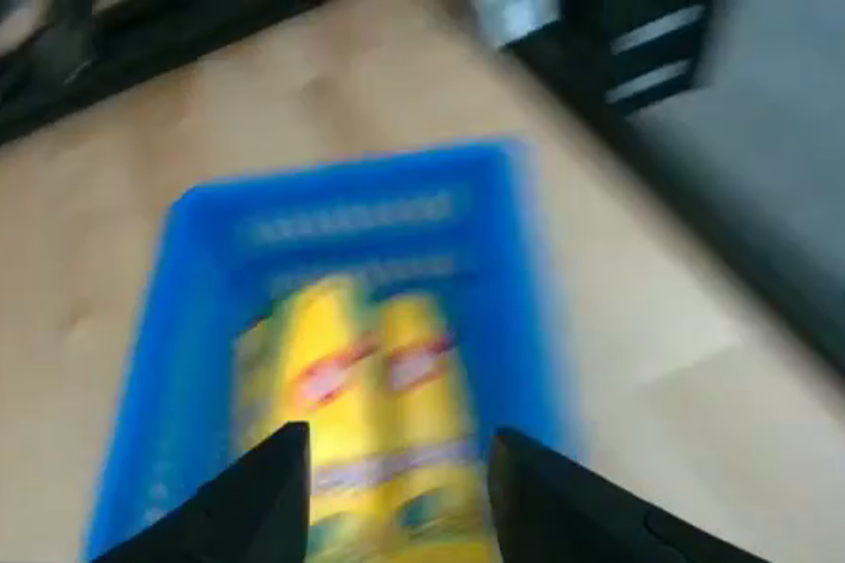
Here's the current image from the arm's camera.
Compared with the fingertips, the blue basket at pixel (x=154, y=413) sits off to the side by 66 millimeters left.
In the pointing direction, the distance still to close between the jaws and the blue basket at pixel (x=154, y=413) is 70 millimeters.
